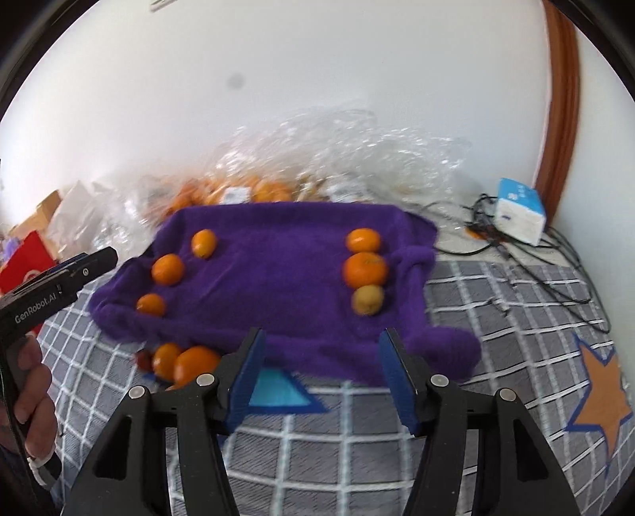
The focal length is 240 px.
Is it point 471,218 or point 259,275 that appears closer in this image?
point 259,275

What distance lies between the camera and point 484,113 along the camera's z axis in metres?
0.32

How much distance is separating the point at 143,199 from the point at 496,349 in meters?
0.54

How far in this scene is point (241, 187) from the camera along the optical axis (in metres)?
0.37

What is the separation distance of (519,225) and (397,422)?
1.121ft

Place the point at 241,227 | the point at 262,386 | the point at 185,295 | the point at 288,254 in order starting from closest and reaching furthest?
the point at 262,386, the point at 185,295, the point at 288,254, the point at 241,227

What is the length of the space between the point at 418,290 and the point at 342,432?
0.13 metres

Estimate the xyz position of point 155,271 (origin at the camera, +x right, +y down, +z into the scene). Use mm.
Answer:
(-197, 2, 241)

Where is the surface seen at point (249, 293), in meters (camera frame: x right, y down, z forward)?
(-0.075, 0.024, 0.244)

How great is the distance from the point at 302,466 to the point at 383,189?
353 mm

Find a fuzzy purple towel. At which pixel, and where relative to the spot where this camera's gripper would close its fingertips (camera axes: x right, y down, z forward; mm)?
(277, 278), offset (-49, -28, 130)

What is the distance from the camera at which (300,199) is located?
352mm

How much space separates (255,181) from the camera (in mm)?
376

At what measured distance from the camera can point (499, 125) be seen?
0.32 metres

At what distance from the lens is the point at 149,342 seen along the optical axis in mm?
201

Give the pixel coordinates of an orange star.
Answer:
(599, 397)

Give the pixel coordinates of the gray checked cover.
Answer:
[495, 337]

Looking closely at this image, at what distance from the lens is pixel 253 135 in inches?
13.45

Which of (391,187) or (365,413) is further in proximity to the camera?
(391,187)

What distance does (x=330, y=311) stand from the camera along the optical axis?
22.3 cm
